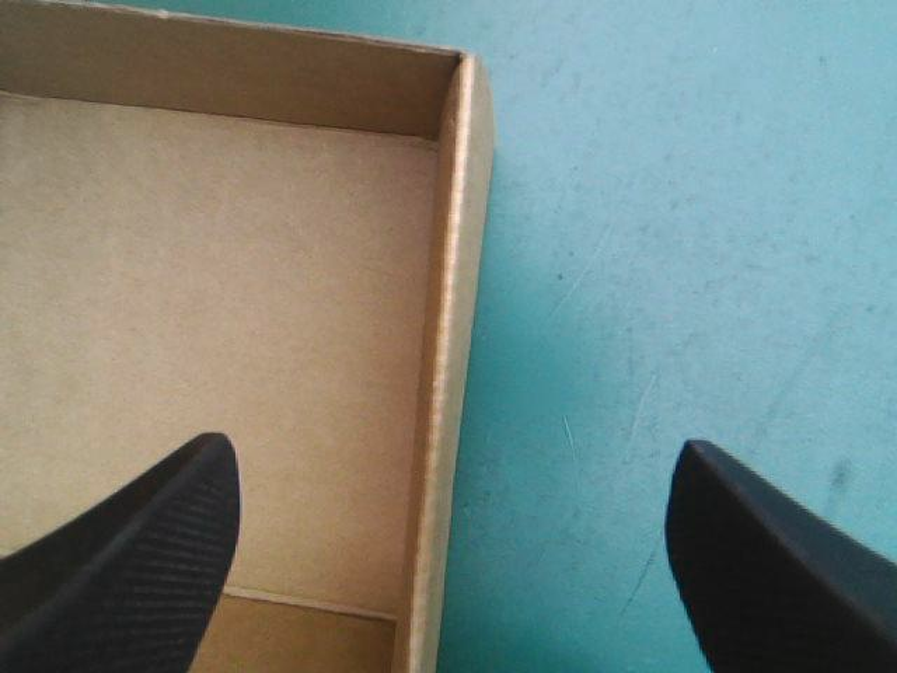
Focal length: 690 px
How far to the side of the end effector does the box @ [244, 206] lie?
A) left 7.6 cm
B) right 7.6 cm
A)

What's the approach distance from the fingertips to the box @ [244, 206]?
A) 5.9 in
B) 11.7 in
A)

